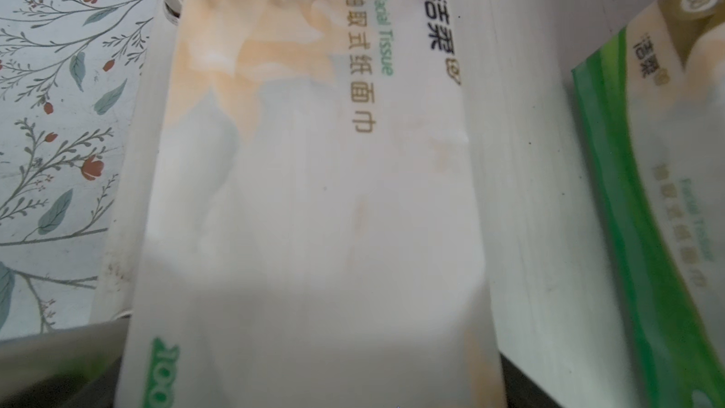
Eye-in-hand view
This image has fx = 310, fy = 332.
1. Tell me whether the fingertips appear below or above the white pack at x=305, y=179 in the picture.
below
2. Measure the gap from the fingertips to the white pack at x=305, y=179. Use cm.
5.3
